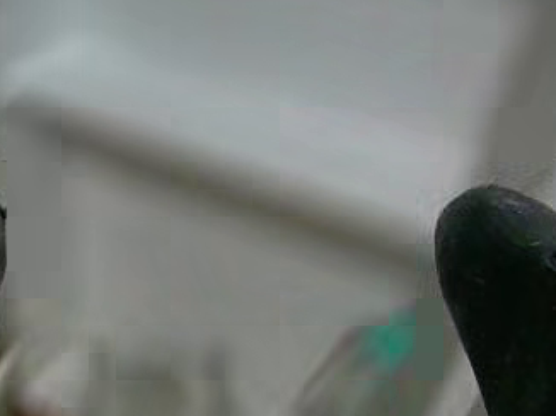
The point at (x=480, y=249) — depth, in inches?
roughly 3.7 in
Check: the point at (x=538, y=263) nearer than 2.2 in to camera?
no
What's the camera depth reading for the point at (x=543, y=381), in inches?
roughly 3.2 in
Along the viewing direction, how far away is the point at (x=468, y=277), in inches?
roughly 3.9 in
